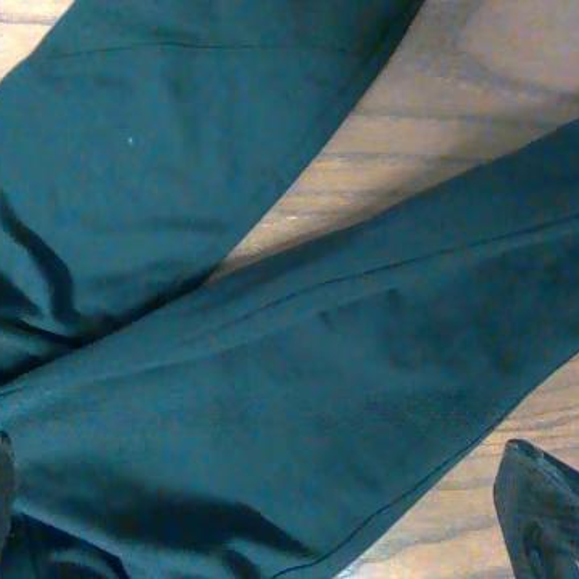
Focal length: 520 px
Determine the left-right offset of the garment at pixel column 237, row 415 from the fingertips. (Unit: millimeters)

Left: 10 mm.

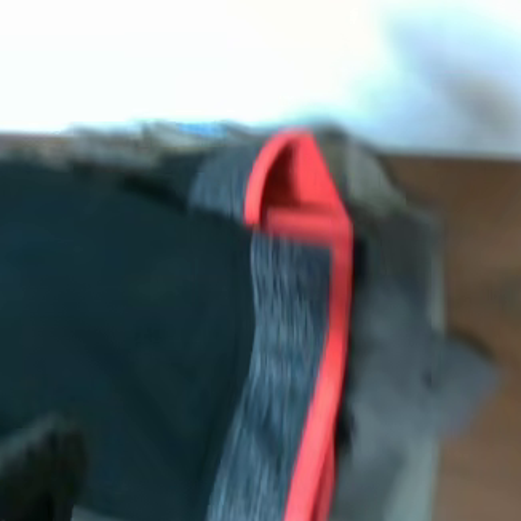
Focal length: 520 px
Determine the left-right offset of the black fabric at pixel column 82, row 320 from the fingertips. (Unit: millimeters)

Left: 125 mm.

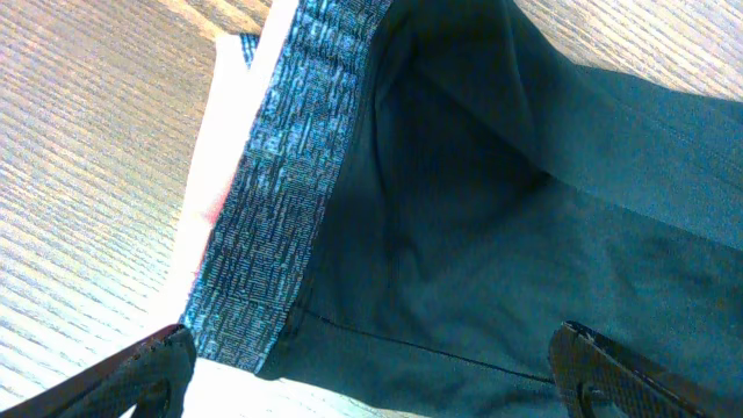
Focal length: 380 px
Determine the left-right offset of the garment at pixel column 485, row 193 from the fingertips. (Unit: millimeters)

Right: 57 mm.

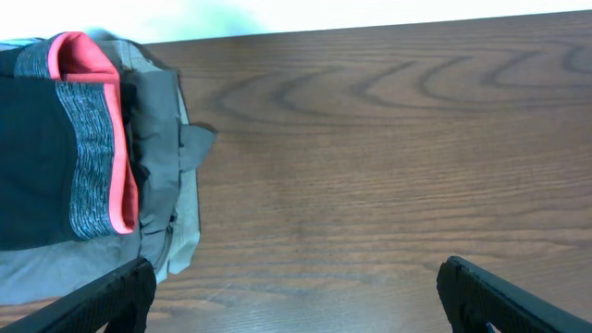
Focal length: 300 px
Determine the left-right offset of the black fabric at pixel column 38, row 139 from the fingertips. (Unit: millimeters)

Left: 238 mm.

